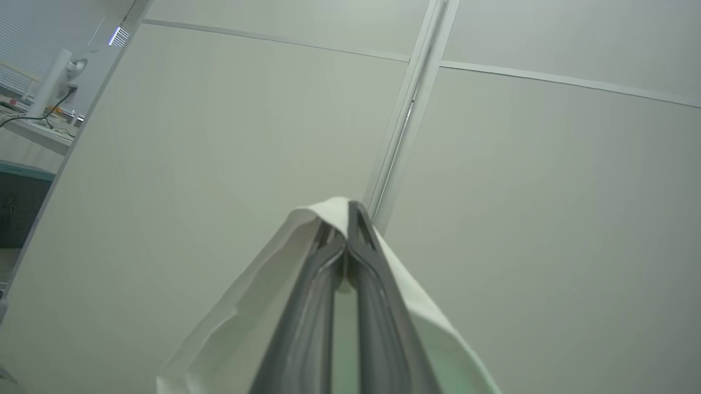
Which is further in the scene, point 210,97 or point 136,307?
point 210,97

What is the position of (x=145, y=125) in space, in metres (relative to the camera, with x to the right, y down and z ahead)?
(-0.608, -0.207, 0.798)

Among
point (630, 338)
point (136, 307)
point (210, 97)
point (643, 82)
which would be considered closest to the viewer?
point (630, 338)

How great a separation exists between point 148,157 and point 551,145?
1.05 meters

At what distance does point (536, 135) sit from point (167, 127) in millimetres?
976

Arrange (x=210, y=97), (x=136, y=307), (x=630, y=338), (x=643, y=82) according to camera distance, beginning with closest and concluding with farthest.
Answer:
1. (x=630, y=338)
2. (x=643, y=82)
3. (x=136, y=307)
4. (x=210, y=97)

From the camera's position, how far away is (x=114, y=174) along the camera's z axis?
0.78 metres

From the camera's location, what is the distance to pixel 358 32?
74.4cm

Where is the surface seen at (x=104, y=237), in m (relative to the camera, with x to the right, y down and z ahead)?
(-0.680, 0.122, 0.734)

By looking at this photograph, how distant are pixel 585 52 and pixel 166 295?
115.8 cm

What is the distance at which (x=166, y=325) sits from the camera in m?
0.65

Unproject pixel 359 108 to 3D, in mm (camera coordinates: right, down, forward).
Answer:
(30, -224, 701)

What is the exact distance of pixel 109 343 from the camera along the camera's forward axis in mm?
657

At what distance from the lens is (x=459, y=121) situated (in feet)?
2.11

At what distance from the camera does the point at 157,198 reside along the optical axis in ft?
2.41

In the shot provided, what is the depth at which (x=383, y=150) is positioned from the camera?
661mm

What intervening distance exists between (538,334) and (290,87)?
81.6 cm

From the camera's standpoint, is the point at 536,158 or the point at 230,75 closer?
the point at 536,158

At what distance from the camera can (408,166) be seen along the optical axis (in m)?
0.64

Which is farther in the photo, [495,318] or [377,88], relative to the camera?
[377,88]

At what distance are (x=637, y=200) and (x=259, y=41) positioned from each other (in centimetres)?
99.6

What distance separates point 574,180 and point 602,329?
293 millimetres

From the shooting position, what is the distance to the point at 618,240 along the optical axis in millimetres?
491
